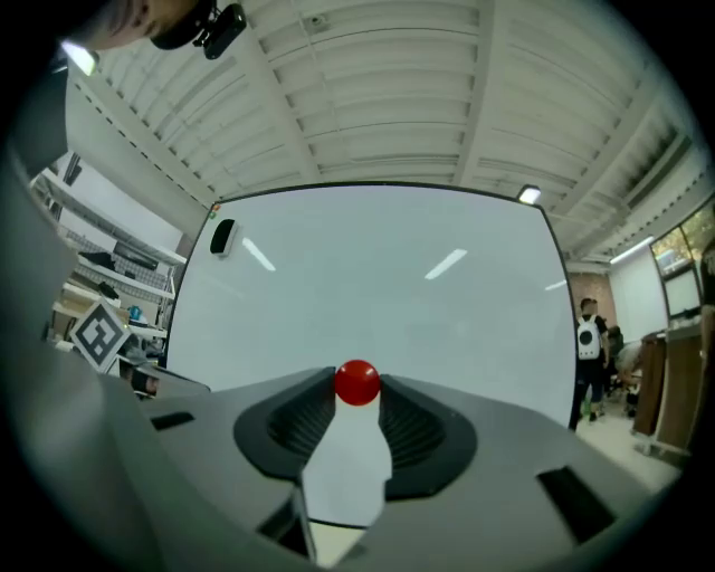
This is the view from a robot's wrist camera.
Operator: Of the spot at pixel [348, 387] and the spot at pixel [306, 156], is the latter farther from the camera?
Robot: yes
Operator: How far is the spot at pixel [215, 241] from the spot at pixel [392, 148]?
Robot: About 164.3 centimetres.
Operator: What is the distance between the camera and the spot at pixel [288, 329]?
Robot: Its depth is about 32.8 centimetres.
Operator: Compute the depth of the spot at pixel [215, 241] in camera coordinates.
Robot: 39.3 centimetres.
